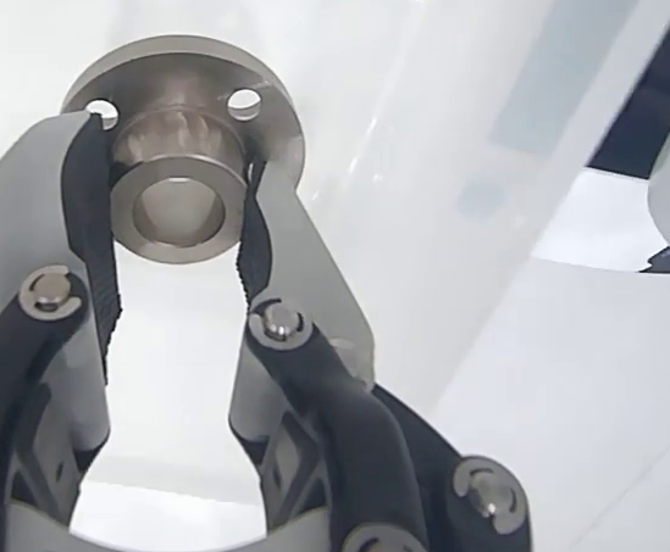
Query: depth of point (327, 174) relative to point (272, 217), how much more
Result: 13.5 cm
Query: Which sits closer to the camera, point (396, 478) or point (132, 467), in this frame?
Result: Point (396, 478)
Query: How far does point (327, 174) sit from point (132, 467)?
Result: 22.0 cm
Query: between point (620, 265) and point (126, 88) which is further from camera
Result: Point (620, 265)
